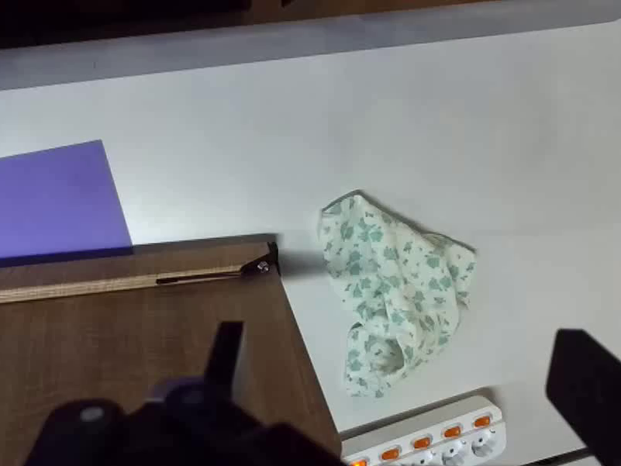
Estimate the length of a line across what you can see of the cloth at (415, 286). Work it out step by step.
Physical size ≈ 16.0 cm
Edges: (342, 300), (472, 277)
Size in the image = sqrt((472 - 342)^2 + (300 - 277)^2) = 132 px
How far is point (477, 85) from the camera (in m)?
0.62
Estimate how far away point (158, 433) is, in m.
0.11
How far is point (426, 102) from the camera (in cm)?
60.9
